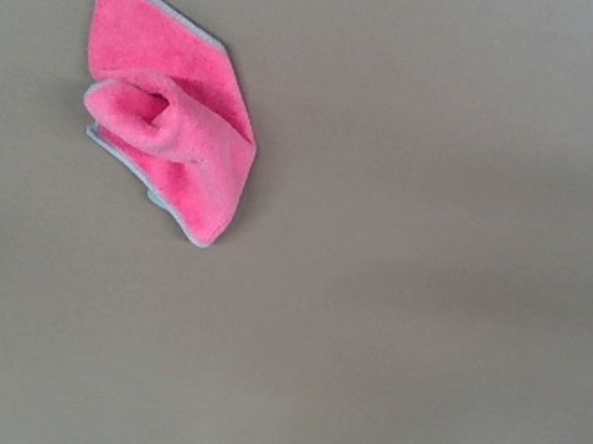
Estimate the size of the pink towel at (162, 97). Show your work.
Actual span ≈ 16.0 cm
Edges: (92, 24), (245, 182)
Apparent span = √((245 − 92)² + (182 − 24)²) = 220 px
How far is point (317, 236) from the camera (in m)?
0.575
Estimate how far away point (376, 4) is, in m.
0.517
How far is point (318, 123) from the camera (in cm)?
54.5
